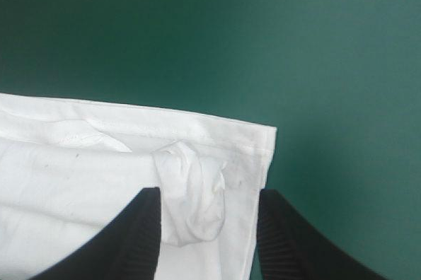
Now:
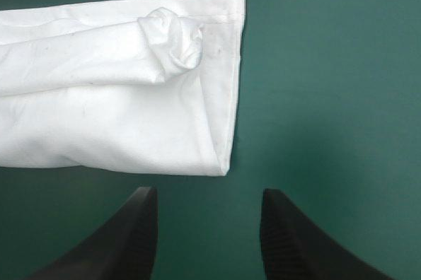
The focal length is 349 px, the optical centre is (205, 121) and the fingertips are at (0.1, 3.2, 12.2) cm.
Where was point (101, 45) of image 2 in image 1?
[108, 181]
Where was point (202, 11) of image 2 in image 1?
[225, 137]
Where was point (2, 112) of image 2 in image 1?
out of view
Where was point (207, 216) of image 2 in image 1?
out of view
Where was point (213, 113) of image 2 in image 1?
[227, 252]
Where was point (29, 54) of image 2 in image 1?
[27, 165]
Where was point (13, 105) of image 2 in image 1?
[5, 216]
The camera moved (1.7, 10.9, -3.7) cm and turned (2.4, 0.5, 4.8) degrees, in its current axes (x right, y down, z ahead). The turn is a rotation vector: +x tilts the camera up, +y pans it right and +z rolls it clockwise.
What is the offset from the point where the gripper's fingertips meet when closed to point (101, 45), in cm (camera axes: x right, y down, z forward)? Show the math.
Match in image 1: (108, 181)
Lens distortion: small
Corrected for the turn = (108, 181) rotated by (-2.4, -0.5, -4.8) degrees = (110, 204)
Parallax in y = 204 - 45 = 159 px
Pixels from centre = 204 - 121 = 83 px
Depth = (focal length * move down - pixels from centre * move ahead) / parallax = (349 * 10.9 - 83 * (-3.7)) / 159 = (3804.1 - (-307.1)) / 159 = 4111.2 / 159 = 25.9 cm
Right of the camera = (x - centre x) * depth / focal length = (101 - 205) * 25.9 / 349 = -7.7 cm
Down from the camera = (y - centre y) * depth / focal length = (45 - 121) * 25.9 / 349 = -5.6 cm
From the fingertips = (right, down, depth) - fingertips = (-7.7, -5.6, 25.9) - (0.1, 3.2, 12.2) = (-7.8, -8.8, 13.7) cm
Would the fingertips close on that exact spot? no
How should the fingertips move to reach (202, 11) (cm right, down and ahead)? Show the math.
Match in image 1: (225, 137)
Lens distortion: small
Corrected for the turn = (225, 137) rotated by (-2.4, -0.5, -4.8) degrees = (224, 150)
Parallax in y = 150 - 11 = 139 px
Pixels from centre = 150 - 121 = 29 px
Depth = (focal length * move down - pixels from centre * move ahead) / parallax = (349 * 10.9 - 29 * (-3.7)) / 139 = (3804.1 - (-107.3)) / 139 = 3911.4 / 139 = 28.1 cm
Right of the camera = (x - centre x) * depth / focal length = (202 - 205) * 28.1 / 349 = -0.2 cm
Down from the camera = (y - centre y) * depth / focal length = (11 - 121) * 28.1 / 349 = -8.9 cm
From the fingertips = (right, down, depth) - fingertips = (-0.2, -8.9, 28.1) - (0.1, 3.2, 12.2) = (-0.3, -12.1, 15.9) cm
Would the fingertips close on that exact spot? no
